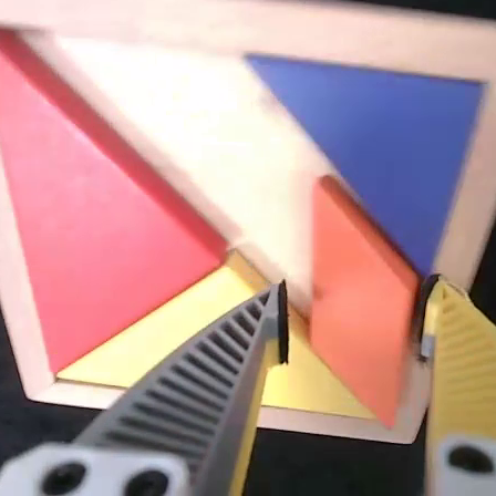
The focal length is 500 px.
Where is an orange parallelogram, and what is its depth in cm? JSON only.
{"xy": [355, 297], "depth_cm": 12.2}
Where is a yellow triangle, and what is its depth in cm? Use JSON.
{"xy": [166, 328], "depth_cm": 13.4}
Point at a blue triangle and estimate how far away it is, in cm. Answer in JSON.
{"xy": [394, 130], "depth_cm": 10.5}
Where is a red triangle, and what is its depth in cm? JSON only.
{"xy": [80, 219], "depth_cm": 11.6}
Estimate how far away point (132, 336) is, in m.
0.137
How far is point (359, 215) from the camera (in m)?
0.115
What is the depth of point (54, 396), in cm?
15.2
